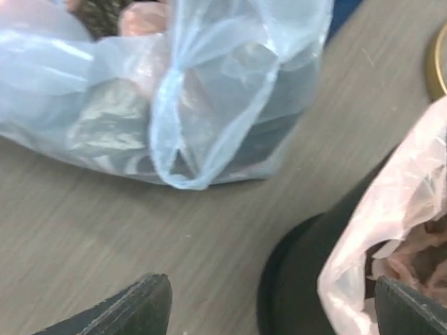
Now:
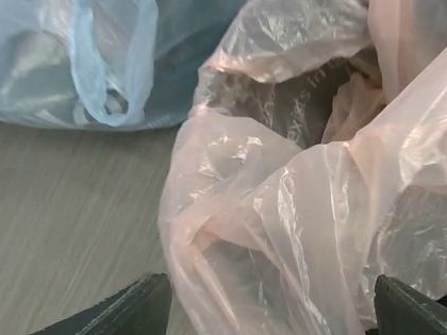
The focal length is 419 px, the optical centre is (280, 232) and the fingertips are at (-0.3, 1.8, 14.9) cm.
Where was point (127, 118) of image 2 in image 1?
[197, 183]
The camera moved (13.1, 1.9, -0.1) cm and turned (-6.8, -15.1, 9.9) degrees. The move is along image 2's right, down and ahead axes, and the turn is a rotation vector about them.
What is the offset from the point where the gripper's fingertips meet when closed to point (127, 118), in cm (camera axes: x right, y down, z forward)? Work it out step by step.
In image 1: (197, 183)
Lens distortion: small
Without the rotation = (197, 183) rotated by (6.8, 15.1, -9.9) degrees = (296, 139)
Shift in x = 296 − 127 = 169 px
Pixels from centre = 296 − 280 = 16 px
Depth = (focal length × move right − pixels from centre × move ahead) ÷ shift = (419 × 13.1 − 16 × (-0.1)) ÷ 169 = (5488.9 − (-1.6)) ÷ 169 = 5490.5 ÷ 169 = 32.5 cm
Right of the camera = (x − centre x) × depth ÷ focal length = (127 − 280) × 32.5 ÷ 419 = -11.9 cm
Down from the camera = (y − centre y) × depth ÷ focal length = (118 − 232) × 32.5 ÷ 419 = -8.8 cm
From the fingertips = (right, down, depth) − fingertips = (-11.9, -8.8, 32.5) − (-0.3, 1.8, 14.9) = (-11.6, -10.6, 17.6) cm
Between the fingers? no
